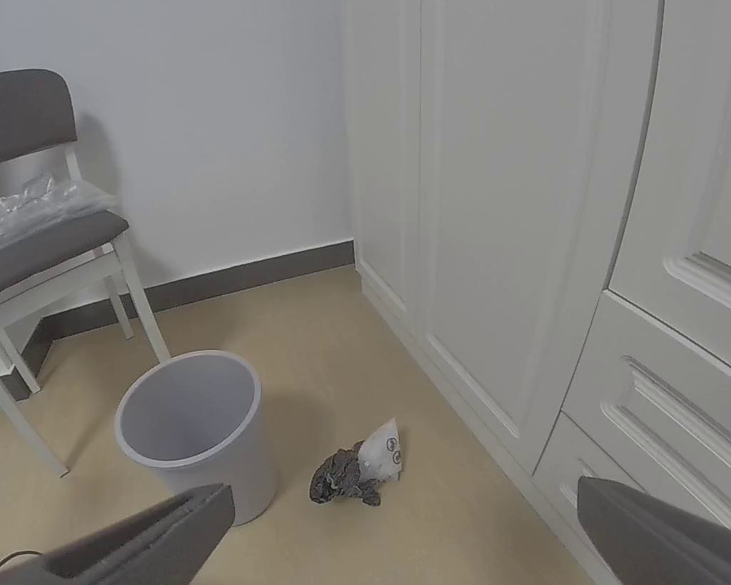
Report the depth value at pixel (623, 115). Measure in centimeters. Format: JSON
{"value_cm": 26.0}
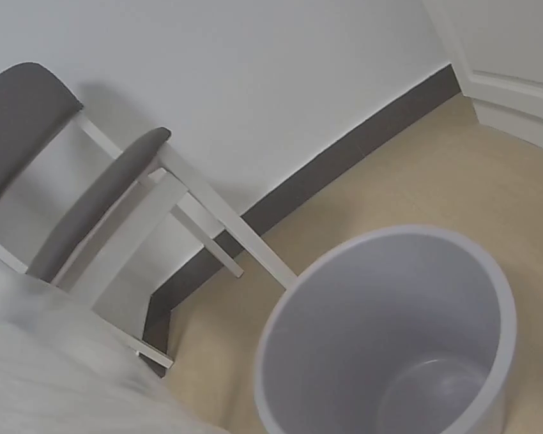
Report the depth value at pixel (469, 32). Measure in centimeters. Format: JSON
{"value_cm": 56.1}
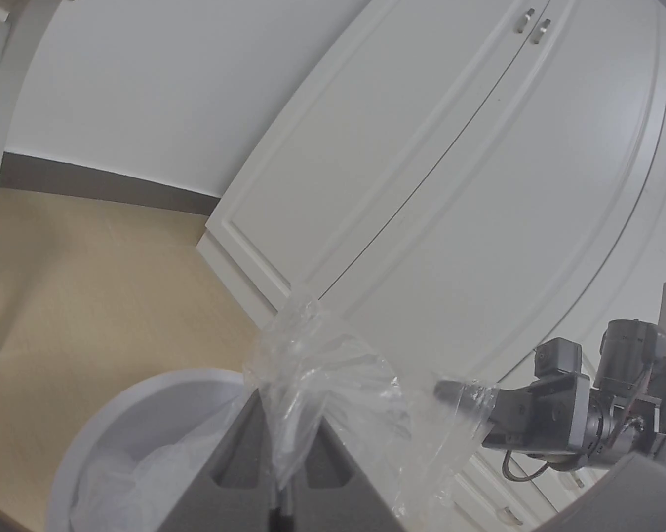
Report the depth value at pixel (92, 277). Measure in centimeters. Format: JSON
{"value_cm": 35.7}
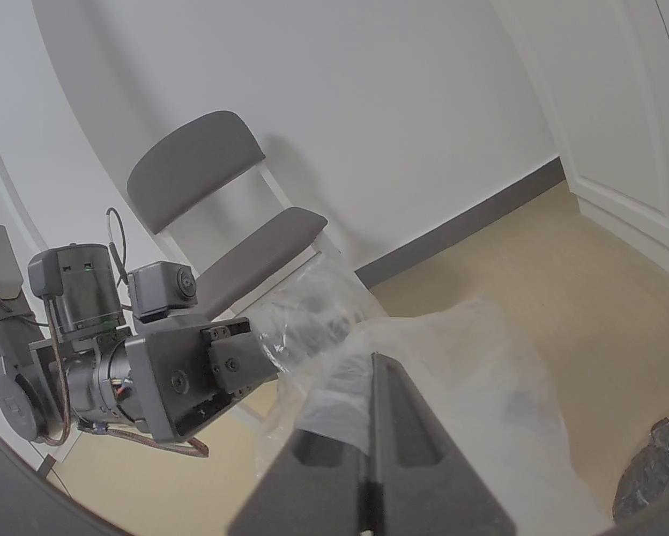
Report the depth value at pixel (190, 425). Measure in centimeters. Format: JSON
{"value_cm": 11.6}
